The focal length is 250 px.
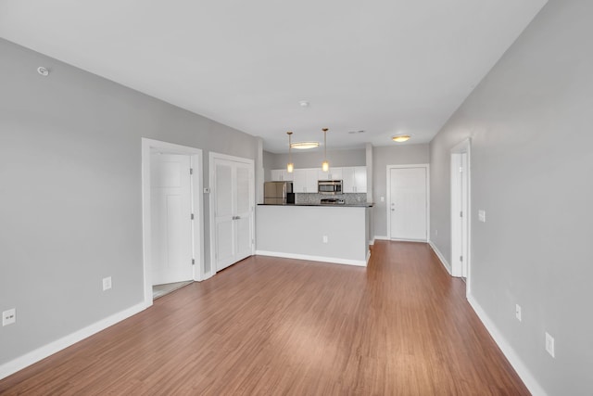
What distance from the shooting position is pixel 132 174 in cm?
291

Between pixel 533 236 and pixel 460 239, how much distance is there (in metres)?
2.41

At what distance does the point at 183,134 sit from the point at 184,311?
7.86ft

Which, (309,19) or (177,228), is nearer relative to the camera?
(309,19)

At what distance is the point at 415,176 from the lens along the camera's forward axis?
21.9 feet

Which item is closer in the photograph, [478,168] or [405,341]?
[405,341]

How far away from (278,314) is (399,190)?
5189mm

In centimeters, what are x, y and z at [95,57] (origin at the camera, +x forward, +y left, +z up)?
(227, 180, 126)

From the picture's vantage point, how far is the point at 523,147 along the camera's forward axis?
6.14ft

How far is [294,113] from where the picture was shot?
155 inches

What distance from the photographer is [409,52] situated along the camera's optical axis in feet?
7.24

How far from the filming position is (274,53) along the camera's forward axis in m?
2.21

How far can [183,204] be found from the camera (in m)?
3.93

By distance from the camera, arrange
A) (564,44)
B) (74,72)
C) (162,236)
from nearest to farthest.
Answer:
(564,44)
(74,72)
(162,236)

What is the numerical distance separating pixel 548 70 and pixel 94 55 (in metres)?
3.44

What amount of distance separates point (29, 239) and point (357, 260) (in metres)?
4.34

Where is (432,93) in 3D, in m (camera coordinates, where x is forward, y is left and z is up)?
(3.15, -1.69, 1.30)

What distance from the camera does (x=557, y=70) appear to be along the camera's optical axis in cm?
149

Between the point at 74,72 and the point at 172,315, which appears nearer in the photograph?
the point at 74,72

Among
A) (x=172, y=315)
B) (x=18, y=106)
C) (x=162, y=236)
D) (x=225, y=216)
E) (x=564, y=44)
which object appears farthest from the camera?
(x=225, y=216)

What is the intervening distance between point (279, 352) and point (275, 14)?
8.68 feet

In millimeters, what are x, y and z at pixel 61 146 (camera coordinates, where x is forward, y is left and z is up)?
(2305, 2142, 465)

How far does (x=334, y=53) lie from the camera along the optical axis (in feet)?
7.28
